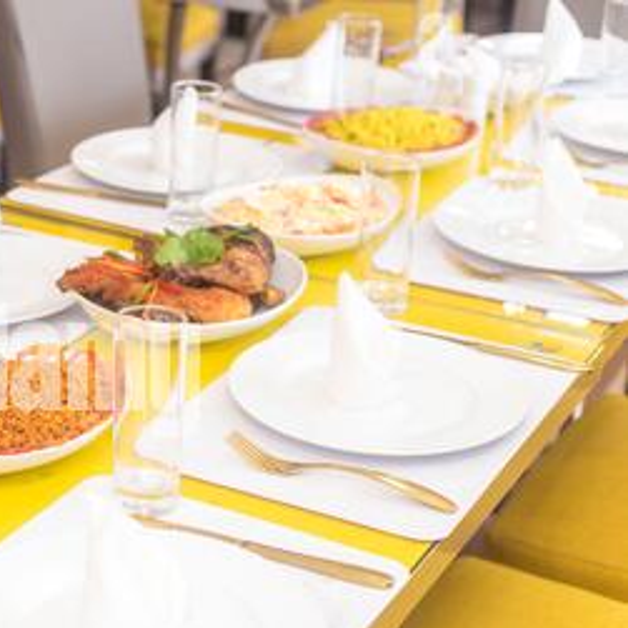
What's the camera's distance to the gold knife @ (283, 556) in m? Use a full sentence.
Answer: The gold knife @ (283, 556) has a depth from the camera of 1.7 m.
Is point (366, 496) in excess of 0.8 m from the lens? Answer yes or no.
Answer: Yes
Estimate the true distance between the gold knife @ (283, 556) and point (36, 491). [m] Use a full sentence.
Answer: The distance separating the gold knife @ (283, 556) and point (36, 491) is roughly 0.2 m.
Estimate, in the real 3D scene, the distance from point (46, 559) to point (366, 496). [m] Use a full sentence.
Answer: The real-world distance between point (46, 559) and point (366, 496) is approximately 0.3 m.
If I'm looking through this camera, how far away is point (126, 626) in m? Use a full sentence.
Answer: Along the camera's viewing axis, point (126, 626) is 1.6 m out.
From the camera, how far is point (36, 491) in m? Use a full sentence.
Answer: The z-distance from the camera to point (36, 491) is 1.8 m.
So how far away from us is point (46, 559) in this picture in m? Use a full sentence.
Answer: The distance from the camera to point (46, 559) comes out to 1.7 m.
